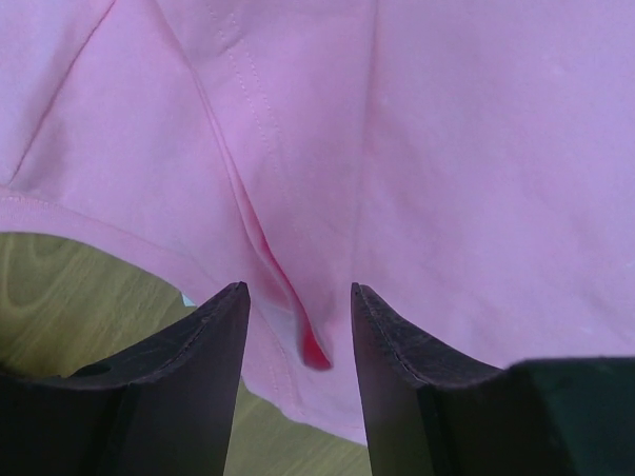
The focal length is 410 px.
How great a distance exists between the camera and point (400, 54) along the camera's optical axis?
16.0cm

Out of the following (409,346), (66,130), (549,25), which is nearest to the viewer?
(409,346)

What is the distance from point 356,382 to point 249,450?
0.08 m

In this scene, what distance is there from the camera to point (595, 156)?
16.9 cm

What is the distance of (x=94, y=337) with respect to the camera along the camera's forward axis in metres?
0.21

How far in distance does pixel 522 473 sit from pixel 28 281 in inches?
9.10

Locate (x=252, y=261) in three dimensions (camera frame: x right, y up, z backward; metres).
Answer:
(-0.030, -0.011, -0.192)

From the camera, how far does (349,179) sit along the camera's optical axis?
17.7 cm

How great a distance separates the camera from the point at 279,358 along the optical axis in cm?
20.8

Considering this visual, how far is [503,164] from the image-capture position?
17.1cm

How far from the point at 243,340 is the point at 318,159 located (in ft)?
0.26

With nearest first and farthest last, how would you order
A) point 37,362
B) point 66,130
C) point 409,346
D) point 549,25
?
point 409,346, point 549,25, point 66,130, point 37,362

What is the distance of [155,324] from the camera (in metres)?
0.21

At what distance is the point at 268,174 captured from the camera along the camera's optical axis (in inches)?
7.03

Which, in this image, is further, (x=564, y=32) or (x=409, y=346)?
(x=564, y=32)

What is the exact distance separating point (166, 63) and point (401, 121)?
9.8 centimetres

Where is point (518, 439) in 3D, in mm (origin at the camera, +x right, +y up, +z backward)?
(18, -18, -37)

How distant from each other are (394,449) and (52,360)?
0.21 metres

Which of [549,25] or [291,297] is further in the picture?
[291,297]

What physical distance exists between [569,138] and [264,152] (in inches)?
4.91

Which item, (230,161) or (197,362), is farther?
(230,161)

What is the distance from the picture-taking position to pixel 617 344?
0.645 ft

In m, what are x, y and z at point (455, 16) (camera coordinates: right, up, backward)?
(0.052, 0.083, -0.155)
